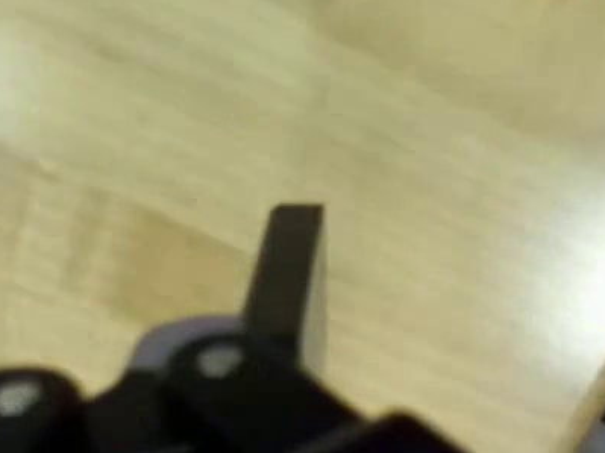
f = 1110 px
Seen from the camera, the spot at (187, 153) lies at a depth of 9in.
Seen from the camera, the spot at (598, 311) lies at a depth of 9in.
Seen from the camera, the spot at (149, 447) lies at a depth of 4in.
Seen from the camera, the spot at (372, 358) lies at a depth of 9in.
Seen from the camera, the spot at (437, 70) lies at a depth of 8in.
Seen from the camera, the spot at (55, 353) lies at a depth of 10in.
